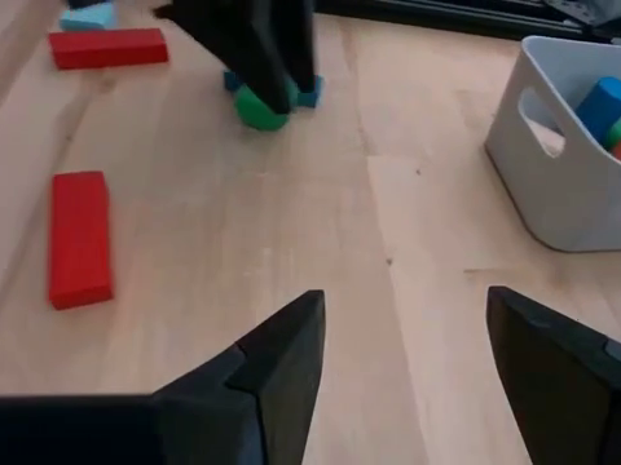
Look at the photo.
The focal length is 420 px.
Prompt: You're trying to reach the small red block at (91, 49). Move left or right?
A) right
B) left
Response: B

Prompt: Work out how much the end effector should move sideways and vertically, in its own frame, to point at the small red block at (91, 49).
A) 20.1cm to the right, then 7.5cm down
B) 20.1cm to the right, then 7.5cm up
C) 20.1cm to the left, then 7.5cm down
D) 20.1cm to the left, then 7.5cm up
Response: D

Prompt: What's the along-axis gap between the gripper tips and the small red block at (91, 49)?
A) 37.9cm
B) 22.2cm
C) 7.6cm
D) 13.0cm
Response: B

